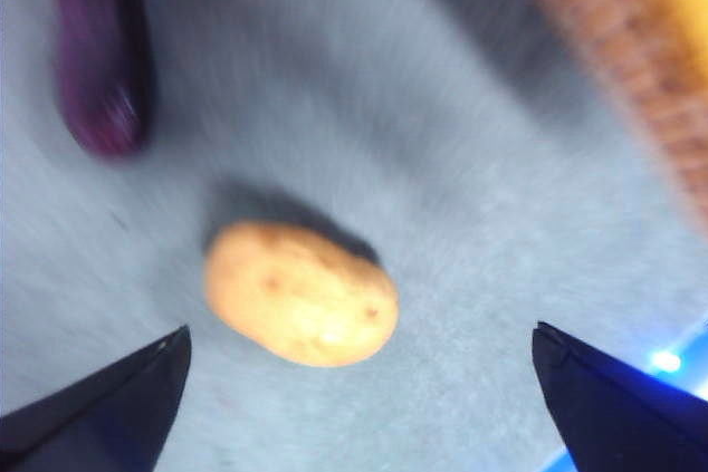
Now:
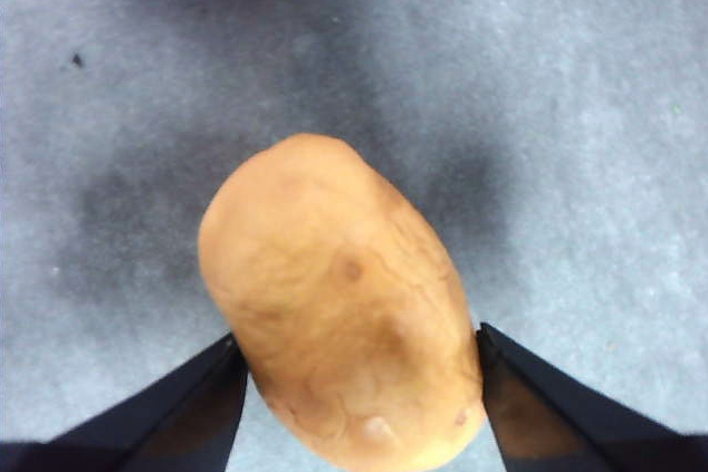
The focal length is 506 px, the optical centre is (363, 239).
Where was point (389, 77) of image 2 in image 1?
[279, 151]
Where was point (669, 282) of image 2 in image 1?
[501, 195]
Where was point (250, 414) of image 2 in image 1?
[280, 363]
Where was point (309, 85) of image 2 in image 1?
[238, 175]
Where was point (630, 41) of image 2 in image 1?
[411, 65]
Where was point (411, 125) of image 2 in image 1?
[302, 171]
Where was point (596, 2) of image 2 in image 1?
[380, 53]
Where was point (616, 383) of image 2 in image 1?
[493, 268]
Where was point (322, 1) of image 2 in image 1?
[226, 128]
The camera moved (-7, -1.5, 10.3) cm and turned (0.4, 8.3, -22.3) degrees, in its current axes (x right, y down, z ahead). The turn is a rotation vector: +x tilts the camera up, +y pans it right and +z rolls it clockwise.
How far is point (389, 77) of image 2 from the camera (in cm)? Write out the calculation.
Same point in image 1: (279, 151)
Lens distortion: small
Corrected for the turn = (279, 151) rotated by (-0.4, -8.3, 22.3) degrees = (244, 112)
Disparity in x = 244 - 389 = -145 px
Pixels from centre = 244 - 363 = -119 px
Depth = (focal length * move right - pixels from centre * move ahead) / disparity = (506 * (-7) - (-119) * 10.3) / (-145) = (-3542 - (-1225.7)) / (-145) = -2316.3 / (-145) = 16.0 cm
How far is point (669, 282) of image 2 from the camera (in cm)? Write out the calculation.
Same point in image 1: (501, 195)
Lens distortion: small
Corrected for the turn = (501, 195) rotated by (-0.4, -8.3, 22.3) degrees = (432, 240)
Disparity in x = 432 - 669 = -237 px
Pixels from centre = 432 - 363 = 69 px
Depth = (focal length * move right - pixels from centre * move ahead) / disparity = (506 * (-7) - 69 * 10.3) / (-237) = (-3542 - 710.7) / (-237) = -4252.7 / (-237) = 17.9 cm
